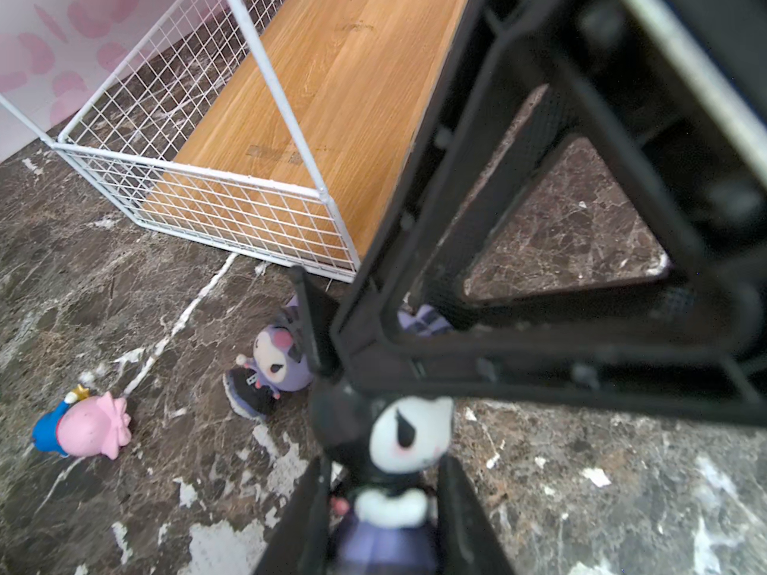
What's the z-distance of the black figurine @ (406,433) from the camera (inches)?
2.9 inches.
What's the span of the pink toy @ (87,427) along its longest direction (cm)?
5.1 centimetres.
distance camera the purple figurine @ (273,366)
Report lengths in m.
0.203 metres.
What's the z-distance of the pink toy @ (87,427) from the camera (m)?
0.215 metres.
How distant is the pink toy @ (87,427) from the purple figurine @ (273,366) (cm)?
11.0 centimetres.
